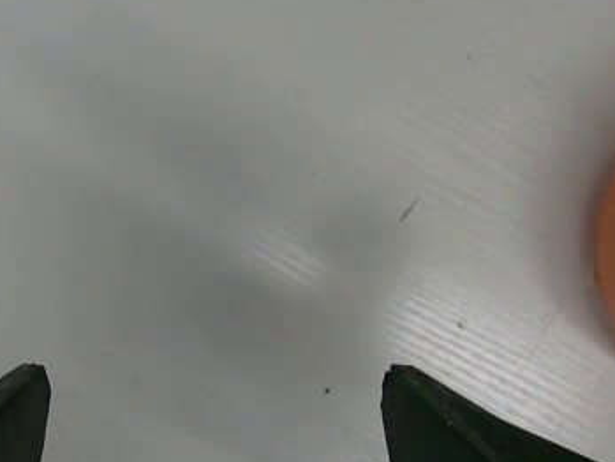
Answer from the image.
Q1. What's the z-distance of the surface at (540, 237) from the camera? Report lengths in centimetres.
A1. 32.4 cm from the camera.

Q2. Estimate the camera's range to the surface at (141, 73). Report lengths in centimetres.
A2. It's about 33.3 cm away.

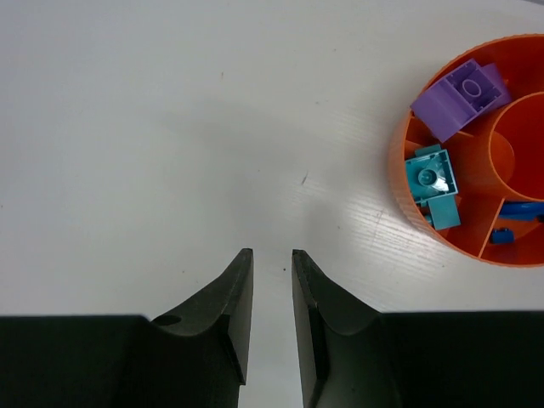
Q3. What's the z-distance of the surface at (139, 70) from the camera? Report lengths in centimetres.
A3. 34.9 cm from the camera.

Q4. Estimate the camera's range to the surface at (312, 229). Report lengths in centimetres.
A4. It's about 32.6 cm away.

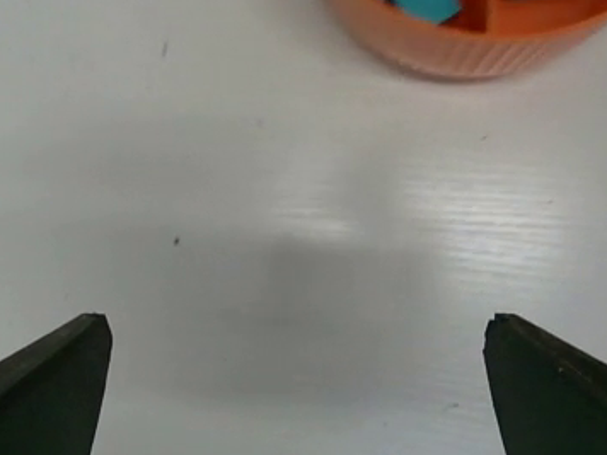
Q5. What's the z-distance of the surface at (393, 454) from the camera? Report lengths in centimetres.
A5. 30.8 cm from the camera.

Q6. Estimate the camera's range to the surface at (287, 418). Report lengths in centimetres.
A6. It's about 31.3 cm away.

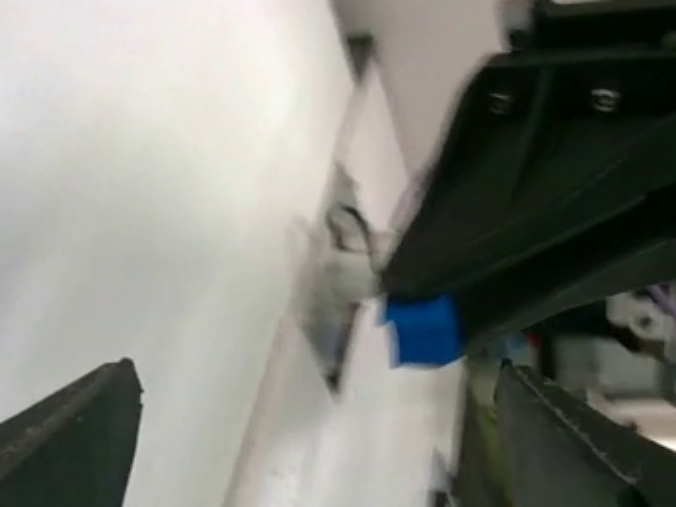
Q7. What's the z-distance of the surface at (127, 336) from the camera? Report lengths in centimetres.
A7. 42.0 cm from the camera.

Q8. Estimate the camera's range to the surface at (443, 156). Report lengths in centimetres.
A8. It's about 20.6 cm away.

